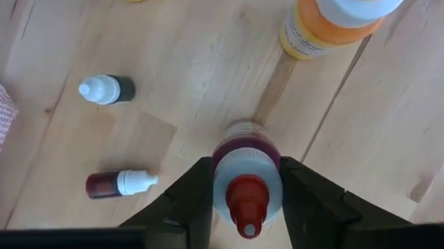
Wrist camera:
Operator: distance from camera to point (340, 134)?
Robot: 186 mm, roughly.
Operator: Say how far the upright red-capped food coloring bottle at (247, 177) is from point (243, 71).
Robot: It's about 107 mm.
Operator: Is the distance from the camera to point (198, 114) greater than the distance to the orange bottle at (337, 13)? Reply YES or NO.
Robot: YES
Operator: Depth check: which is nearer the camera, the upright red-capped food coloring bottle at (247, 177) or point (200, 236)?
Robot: Going with point (200, 236).
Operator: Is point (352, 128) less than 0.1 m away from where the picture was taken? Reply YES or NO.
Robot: NO
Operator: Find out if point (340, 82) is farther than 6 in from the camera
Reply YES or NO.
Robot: YES
